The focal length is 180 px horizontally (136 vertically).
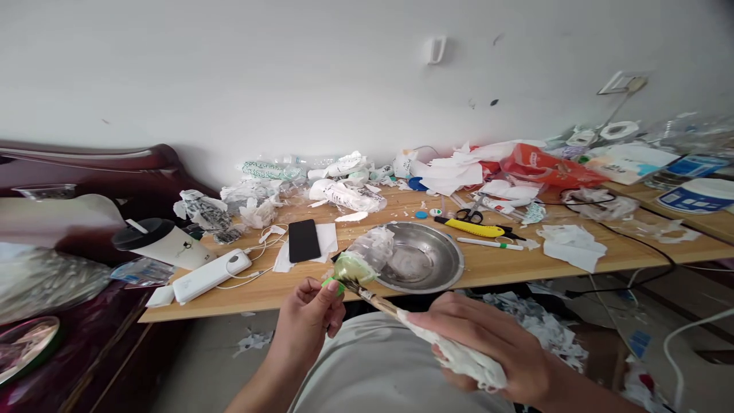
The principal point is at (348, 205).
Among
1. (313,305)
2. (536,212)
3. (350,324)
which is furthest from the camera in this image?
(536,212)

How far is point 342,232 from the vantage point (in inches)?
19.54

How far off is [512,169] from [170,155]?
106.1 centimetres

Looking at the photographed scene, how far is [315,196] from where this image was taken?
49.4 centimetres

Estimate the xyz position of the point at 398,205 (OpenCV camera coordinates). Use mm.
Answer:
(156, -2, 564)

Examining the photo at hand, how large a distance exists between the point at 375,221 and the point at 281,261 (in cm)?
27.9

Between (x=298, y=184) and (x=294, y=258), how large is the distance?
36.9 cm

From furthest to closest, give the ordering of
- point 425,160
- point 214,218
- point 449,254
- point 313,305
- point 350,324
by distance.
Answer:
point 425,160 → point 214,218 → point 449,254 → point 350,324 → point 313,305

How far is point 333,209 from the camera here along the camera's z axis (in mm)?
589

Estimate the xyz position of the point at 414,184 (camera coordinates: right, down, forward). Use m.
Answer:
(0.231, -0.102, 0.637)

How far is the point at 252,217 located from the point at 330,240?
0.231m

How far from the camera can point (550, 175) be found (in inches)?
17.70

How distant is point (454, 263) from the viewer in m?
0.342

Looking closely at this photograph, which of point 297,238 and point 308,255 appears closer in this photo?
point 308,255

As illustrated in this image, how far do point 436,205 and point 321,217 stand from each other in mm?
351

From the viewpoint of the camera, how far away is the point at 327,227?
1.689 ft

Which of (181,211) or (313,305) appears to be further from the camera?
(181,211)

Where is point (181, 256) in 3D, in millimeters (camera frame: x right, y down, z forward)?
(-351, 139, 382)

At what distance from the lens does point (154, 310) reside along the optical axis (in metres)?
0.366

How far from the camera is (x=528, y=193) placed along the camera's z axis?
0.501 m

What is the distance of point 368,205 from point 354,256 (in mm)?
159

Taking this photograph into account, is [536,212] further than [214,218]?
Yes

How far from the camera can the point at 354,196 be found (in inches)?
14.90
